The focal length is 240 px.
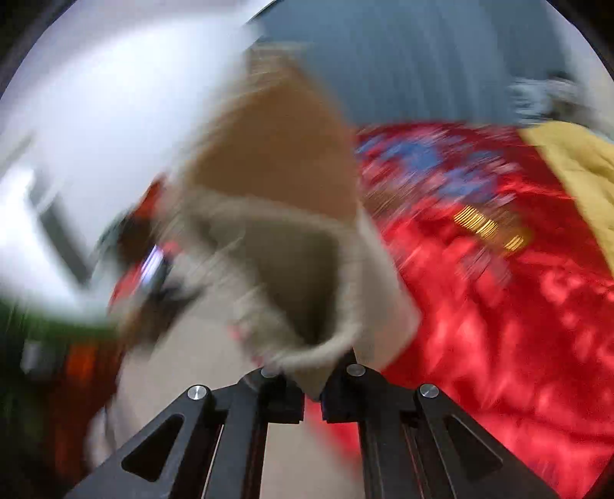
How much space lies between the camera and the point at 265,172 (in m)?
0.067

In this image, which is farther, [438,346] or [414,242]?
[414,242]

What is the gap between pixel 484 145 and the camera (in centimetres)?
51.4

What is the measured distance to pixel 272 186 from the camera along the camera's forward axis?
2.67 inches

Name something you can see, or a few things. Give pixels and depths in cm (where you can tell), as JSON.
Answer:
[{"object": "bedspread", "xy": [499, 307], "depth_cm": 15.8}, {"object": "pant leg", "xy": [292, 260], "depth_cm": 6.7}, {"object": "yellow blanket", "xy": [575, 165]}]

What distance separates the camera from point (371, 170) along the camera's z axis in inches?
21.92

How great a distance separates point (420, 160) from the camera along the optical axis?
52.0 cm

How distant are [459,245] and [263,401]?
0.268 m

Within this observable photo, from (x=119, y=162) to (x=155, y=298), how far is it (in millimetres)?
2088

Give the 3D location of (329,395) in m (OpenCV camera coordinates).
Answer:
(0.007, 0.048, 0.076)

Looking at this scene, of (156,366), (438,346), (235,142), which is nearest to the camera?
(235,142)

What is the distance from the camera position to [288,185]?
0.229 ft

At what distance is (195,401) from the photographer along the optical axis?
6.2cm

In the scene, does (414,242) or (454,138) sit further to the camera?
(454,138)

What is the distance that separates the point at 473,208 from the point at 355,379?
1.099 ft

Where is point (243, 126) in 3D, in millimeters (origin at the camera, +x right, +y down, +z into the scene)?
(-20, -42, 62)

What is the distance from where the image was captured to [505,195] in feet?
0.919
